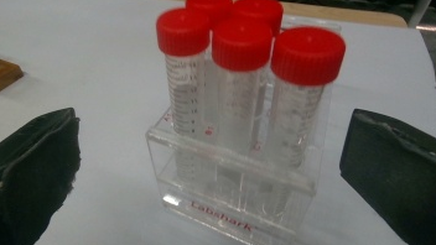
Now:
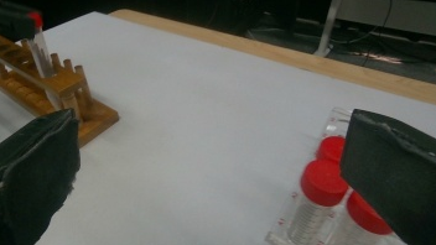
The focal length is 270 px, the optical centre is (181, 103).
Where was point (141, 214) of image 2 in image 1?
hidden
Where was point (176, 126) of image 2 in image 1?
[89, 73]
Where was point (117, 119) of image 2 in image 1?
[19, 74]
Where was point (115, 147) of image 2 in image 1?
[16, 102]
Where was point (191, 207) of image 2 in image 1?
[99, 146]
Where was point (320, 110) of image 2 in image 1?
hidden
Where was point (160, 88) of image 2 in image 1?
[74, 40]
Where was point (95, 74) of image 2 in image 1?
[1, 37]
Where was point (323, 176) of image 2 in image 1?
[178, 21]
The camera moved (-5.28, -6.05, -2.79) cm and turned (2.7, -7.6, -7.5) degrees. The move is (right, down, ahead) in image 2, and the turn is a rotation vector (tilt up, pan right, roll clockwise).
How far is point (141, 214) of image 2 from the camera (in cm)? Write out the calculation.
Match in image 1: hidden, so can't triangulate
Estimated depth ≈ 25.6 cm
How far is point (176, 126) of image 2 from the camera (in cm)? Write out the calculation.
Match in image 1: (89, 73)
Lens distortion: small
Corrected for the turn = (89, 73) rotated by (-2.7, 7.6, 7.5) degrees = (131, 78)
Parallax in y = 78 - 126 = -48 px
Pixels from centre = 78 - 103 = -25 px
Depth = (focal length · move down - pixels from centre · move ahead) / parallax = (270 · (-6.05) - (-25) · (-2.79)) / (-48) = (-1633.5 - 69.75) / (-48) = -1703.25 / (-48) = 35.5 cm
